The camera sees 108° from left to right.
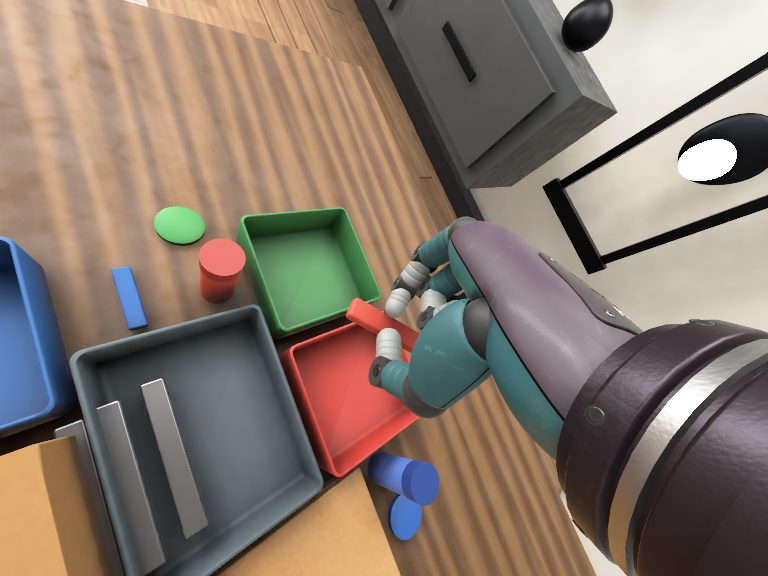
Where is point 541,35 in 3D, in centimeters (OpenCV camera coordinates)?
(47.7, -76.6, 85.5)

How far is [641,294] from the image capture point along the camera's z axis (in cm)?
135.9

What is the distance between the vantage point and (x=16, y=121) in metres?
0.261

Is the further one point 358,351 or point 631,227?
point 631,227

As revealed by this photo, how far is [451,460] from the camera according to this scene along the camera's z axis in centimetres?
38.5

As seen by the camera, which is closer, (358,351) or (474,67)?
(358,351)

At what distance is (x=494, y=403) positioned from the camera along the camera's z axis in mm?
463

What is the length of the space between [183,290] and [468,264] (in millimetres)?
296

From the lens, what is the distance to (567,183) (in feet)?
4.324

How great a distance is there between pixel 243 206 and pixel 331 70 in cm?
35.9

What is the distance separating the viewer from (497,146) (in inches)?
40.68

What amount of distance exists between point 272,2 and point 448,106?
1.450 m

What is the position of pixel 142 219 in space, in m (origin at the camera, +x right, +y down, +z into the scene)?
(-0.247, -0.070, 0.288)

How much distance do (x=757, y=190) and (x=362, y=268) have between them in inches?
62.45

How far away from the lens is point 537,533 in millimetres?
421

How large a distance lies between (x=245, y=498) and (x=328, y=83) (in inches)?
24.17

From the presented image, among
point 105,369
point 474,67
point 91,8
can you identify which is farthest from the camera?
point 474,67

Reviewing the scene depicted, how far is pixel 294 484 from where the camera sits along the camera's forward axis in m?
0.276

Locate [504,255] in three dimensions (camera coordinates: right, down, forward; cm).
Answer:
(4.3, -1.2, 10.1)

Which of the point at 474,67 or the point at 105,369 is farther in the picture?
the point at 474,67

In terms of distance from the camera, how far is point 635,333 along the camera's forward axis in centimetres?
7.6

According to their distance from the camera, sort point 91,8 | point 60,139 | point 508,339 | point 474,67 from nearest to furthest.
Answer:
point 508,339, point 60,139, point 91,8, point 474,67

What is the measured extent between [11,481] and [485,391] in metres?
0.481
